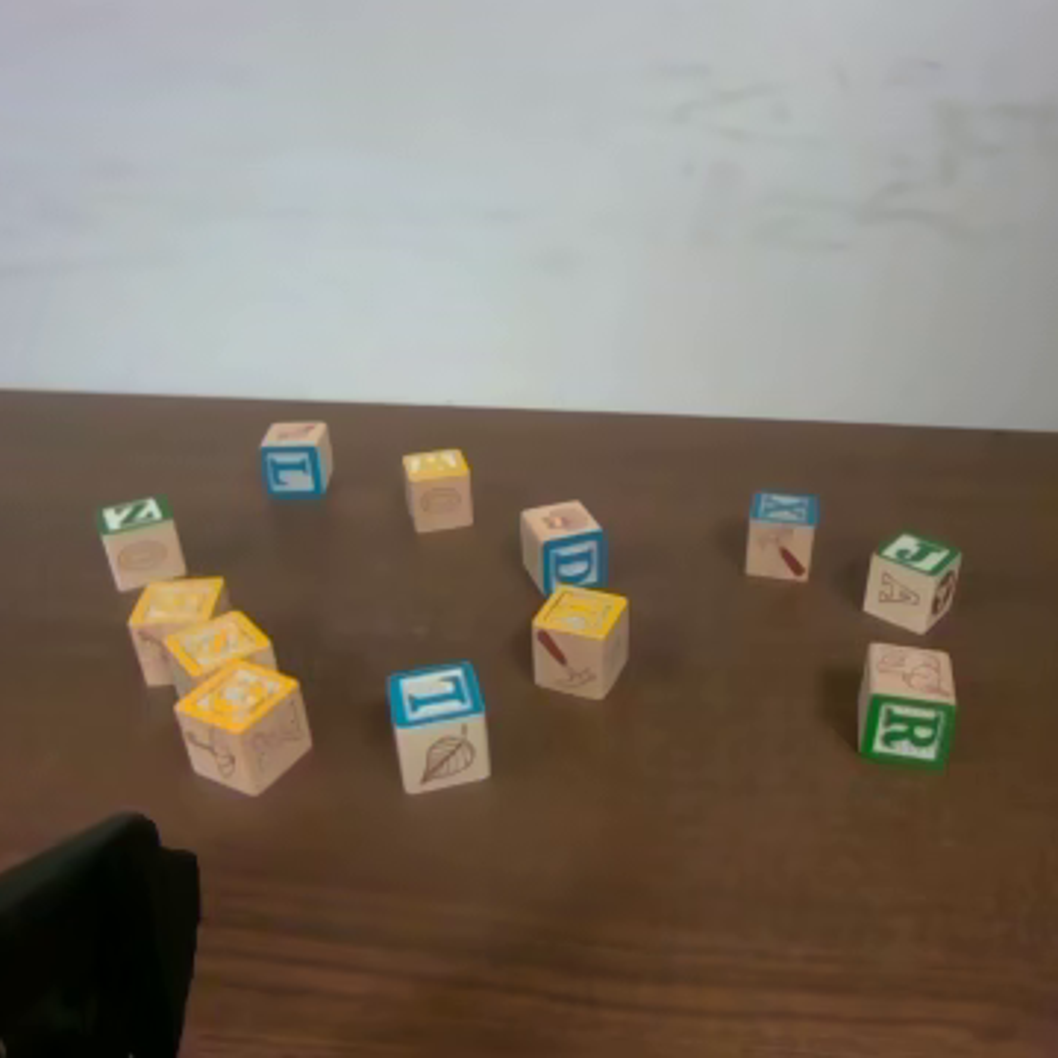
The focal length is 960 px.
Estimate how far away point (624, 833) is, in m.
0.318
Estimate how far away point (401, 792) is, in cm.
33.3
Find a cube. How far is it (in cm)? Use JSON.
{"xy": [439, 706], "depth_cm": 32.6}
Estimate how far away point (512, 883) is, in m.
0.301
